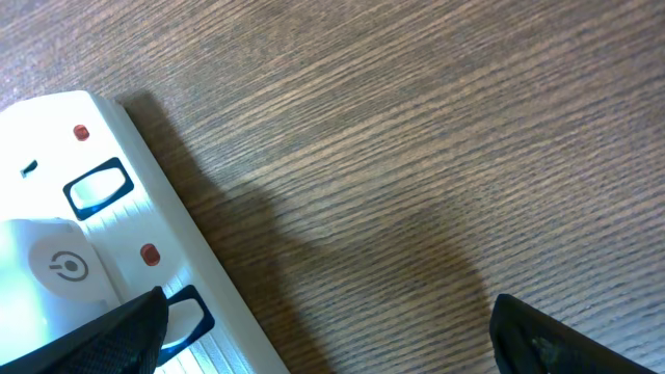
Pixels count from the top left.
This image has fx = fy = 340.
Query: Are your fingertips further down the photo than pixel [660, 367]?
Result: no
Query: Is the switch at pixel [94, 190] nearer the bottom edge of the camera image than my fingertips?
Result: no
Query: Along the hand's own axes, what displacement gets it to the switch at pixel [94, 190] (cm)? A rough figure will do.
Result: 8 centimeters to the left, 2 centimeters up, 3 centimeters forward
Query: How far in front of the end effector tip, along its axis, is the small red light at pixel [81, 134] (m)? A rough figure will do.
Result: ~0.05 meters
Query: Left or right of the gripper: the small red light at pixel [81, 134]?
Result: left
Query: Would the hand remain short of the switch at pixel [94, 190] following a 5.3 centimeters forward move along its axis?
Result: no
